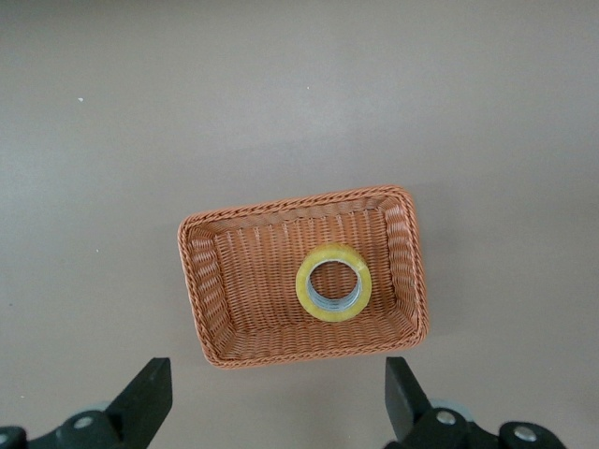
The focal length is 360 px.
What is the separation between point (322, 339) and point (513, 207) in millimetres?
357

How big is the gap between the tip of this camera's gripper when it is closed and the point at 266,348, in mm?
427

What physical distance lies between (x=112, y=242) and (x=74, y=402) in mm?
313

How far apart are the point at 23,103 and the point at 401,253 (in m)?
0.644

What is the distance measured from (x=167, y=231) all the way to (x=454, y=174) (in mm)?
464

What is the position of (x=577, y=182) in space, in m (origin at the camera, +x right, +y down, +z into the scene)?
(0.413, -0.069, 0.539)

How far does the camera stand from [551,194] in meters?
0.544

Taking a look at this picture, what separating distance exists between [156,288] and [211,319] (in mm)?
119

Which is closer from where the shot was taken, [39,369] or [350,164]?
[350,164]

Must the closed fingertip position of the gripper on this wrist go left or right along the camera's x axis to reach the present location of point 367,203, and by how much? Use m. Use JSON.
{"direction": "right", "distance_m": 0.107}

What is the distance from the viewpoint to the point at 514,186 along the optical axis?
0.547 m

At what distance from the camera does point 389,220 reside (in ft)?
1.829

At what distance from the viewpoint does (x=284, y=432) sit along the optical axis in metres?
0.632

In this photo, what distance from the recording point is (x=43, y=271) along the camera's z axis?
2.033 feet

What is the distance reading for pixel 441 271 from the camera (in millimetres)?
574

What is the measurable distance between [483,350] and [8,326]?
81.9 centimetres

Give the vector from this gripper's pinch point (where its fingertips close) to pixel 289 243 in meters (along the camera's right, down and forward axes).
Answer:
(-0.010, -0.039, 0.417)

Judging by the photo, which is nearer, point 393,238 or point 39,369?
point 393,238

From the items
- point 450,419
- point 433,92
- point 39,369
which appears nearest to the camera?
point 450,419

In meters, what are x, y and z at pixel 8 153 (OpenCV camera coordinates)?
(-0.484, -0.124, 0.593)

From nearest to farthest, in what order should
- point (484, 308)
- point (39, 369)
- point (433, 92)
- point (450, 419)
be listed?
point (450, 419), point (433, 92), point (484, 308), point (39, 369)

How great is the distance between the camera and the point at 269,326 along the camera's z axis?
23.80 inches

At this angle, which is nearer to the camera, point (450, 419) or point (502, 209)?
point (450, 419)

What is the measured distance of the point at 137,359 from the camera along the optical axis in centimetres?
63.2

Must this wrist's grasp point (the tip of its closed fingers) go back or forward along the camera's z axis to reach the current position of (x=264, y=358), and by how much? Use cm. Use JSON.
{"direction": "forward", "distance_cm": 39.0}

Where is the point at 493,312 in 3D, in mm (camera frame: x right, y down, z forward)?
(306, 135, 577)

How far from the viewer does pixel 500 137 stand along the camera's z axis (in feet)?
1.765
